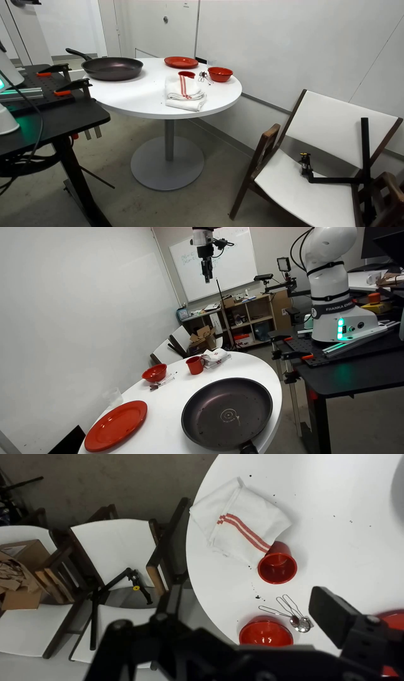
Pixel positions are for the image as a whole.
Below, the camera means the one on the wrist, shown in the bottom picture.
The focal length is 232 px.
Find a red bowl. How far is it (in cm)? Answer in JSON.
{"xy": [266, 632], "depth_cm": 78.4}
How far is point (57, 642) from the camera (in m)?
1.266
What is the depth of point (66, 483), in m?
1.533
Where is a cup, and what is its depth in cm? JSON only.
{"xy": [278, 570], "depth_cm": 63.3}
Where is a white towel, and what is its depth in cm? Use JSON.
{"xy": [242, 519], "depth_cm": 56.5}
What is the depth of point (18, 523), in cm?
155.7
